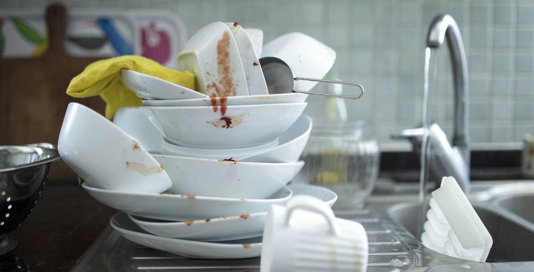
Operator: Quick question, how long is the white shallow dish at (182, 203) (centimeters)? Round it.
Robot: Estimated 22cm.
Operator: How far is the tilted white bowl at (218, 123) located from the white shallow dish at (182, 203) (centimeters)? Round it.
Robot: Close to 9cm.
Operator: How far is the tilted white bowl at (218, 123) from where the picture was taken (centimeters)? Round it.
Robot: 69cm.
Operator: Report the depth value at the white shallow dish at (182, 203). (Unit: centimeters) Round it.
Robot: Roughly 67cm.
